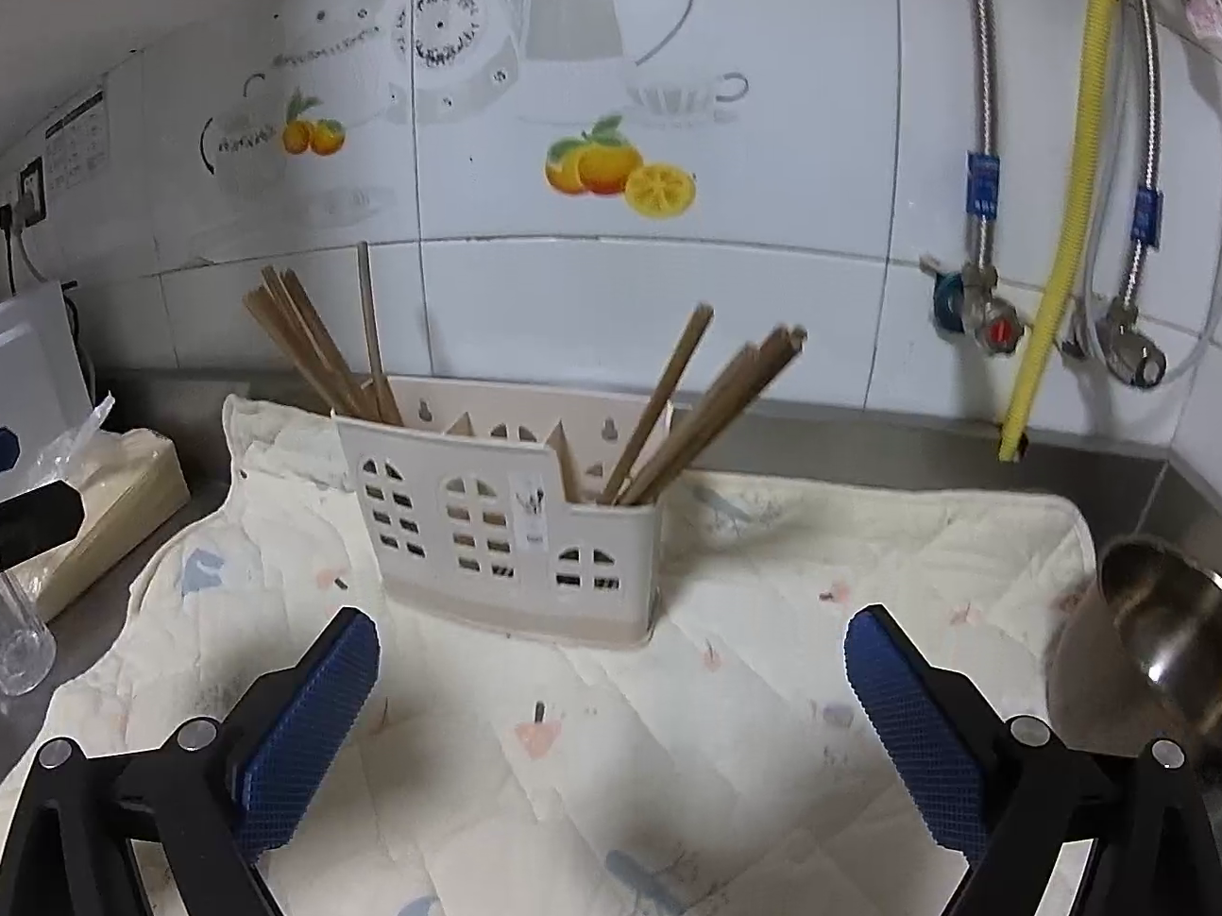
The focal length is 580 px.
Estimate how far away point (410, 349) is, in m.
0.44
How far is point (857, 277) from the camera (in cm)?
35.0
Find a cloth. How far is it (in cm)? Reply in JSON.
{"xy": [680, 832], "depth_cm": 23.6}
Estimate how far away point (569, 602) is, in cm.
33.6
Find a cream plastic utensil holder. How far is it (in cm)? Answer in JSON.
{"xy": [475, 530], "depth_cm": 32.2}
